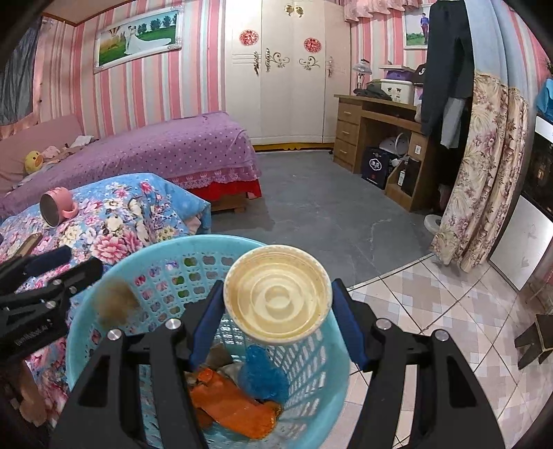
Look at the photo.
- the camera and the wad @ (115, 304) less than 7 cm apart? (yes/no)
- No
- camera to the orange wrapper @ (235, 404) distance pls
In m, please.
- Maybe 0.217 m.
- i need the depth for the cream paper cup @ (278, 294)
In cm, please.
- Around 11.4 cm.
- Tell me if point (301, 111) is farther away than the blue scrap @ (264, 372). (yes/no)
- Yes
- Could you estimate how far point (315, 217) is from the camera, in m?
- Depth: 1.222 m.
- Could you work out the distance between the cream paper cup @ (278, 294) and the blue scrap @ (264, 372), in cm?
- Around 22.8 cm, point to point.
